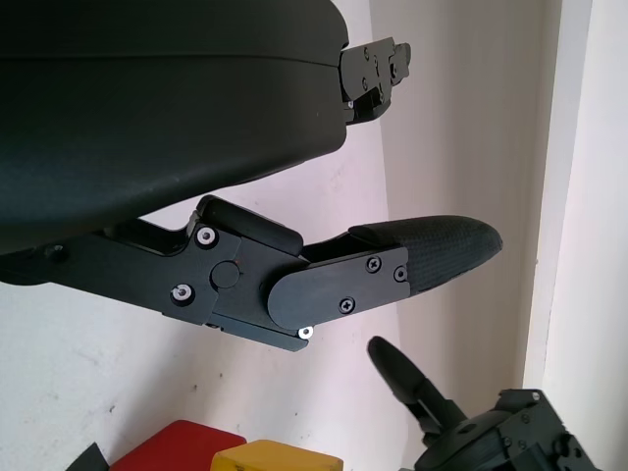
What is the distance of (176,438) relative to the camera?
0.15 m

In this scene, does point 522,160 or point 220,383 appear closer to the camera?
point 220,383

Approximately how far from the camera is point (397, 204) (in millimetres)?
477

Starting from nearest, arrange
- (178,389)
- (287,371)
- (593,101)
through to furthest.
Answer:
(178,389)
(287,371)
(593,101)

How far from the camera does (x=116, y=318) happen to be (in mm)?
139

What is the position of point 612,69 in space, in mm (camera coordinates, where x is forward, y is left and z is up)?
(351, -275, 151)

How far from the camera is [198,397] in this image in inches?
7.04

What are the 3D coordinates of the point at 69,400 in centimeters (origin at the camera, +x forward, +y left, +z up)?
(12.4, 7.9, -5.5)

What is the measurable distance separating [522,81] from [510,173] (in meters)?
0.09

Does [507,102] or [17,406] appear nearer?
[17,406]

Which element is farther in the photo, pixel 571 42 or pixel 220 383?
pixel 571 42

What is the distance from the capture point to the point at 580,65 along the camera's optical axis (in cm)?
32.4

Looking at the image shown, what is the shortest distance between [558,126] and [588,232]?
0.14 meters

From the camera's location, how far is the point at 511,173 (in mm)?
402

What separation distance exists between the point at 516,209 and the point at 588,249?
0.320 feet

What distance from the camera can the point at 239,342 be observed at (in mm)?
206

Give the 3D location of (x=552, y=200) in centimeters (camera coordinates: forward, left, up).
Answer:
(38.2, -24.0, 3.3)

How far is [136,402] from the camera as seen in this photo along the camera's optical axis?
148 mm

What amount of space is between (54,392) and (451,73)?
40.8cm

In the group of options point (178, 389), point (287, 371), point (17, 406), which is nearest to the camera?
point (17, 406)

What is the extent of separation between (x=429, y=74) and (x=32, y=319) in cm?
39.9

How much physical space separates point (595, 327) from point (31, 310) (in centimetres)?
56.1

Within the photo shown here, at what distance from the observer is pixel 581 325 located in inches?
18.42
